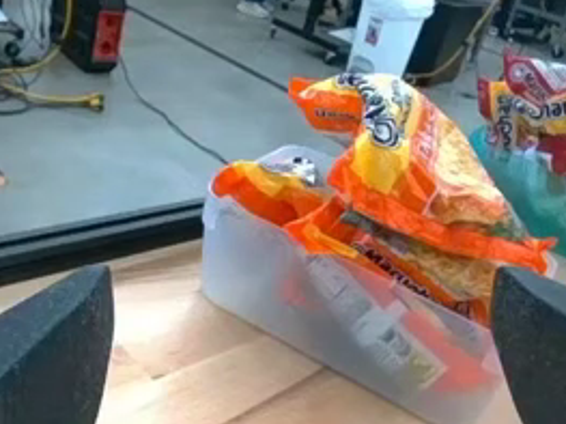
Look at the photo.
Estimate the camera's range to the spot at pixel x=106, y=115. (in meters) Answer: 2.773 meters
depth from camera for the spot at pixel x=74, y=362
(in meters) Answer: 0.088 meters
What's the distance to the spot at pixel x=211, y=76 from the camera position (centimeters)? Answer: 355.7 centimeters
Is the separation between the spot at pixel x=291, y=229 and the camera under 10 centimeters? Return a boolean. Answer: false
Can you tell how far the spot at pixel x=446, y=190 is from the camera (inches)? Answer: 13.5 inches
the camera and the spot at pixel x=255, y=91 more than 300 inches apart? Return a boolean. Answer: false
